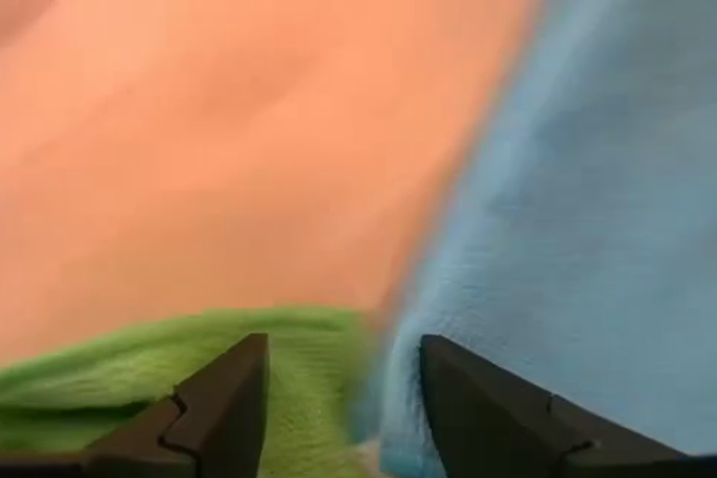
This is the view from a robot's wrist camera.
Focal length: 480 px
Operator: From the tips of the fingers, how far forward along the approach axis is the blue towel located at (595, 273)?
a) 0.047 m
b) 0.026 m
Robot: b)
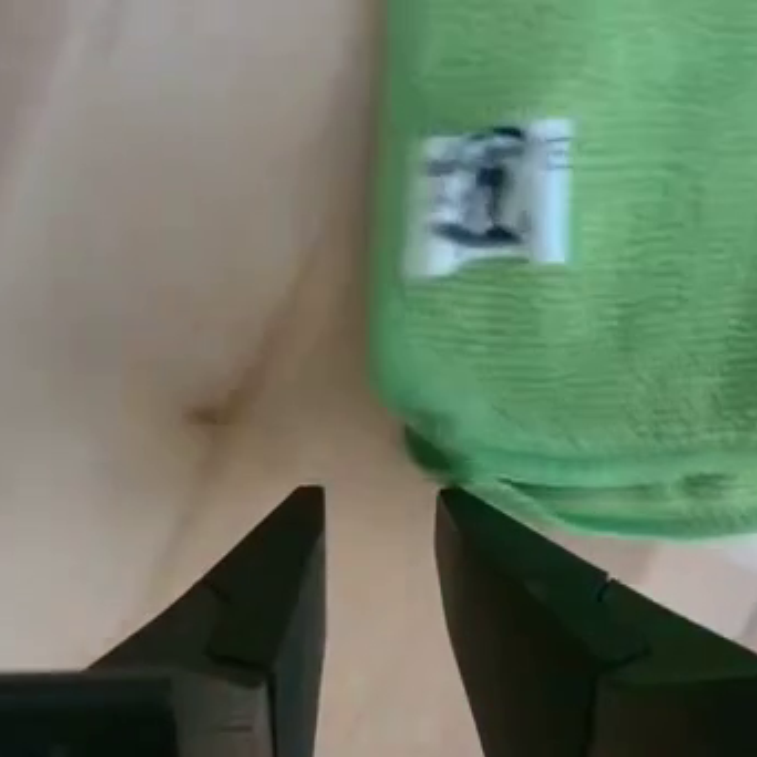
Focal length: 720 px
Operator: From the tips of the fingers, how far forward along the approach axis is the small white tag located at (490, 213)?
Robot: 0.012 m.
